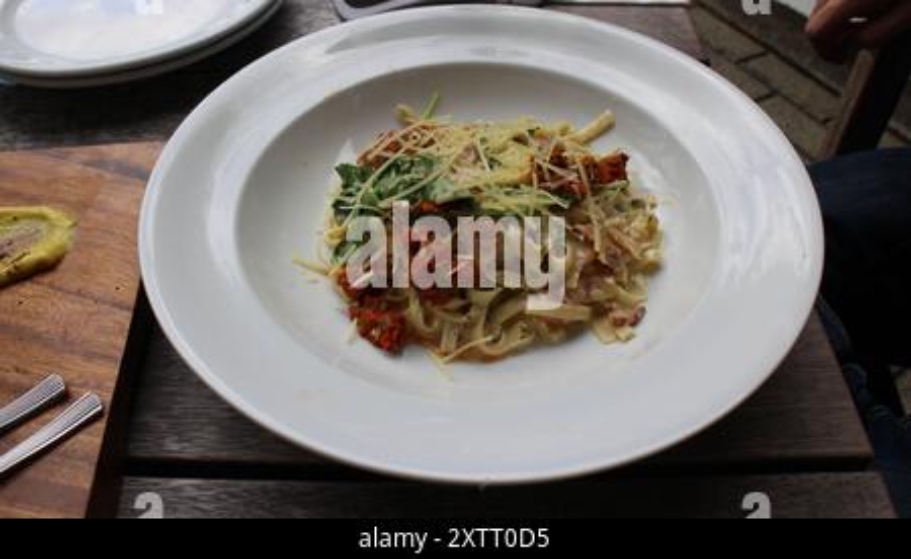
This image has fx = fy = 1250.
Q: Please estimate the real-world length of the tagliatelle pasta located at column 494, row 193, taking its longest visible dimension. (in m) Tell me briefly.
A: End to end, the tagliatelle pasta located at column 494, row 193 spans about 0.14m.
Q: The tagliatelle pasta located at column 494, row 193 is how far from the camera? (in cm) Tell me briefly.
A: The depth of the tagliatelle pasta located at column 494, row 193 is 54cm.
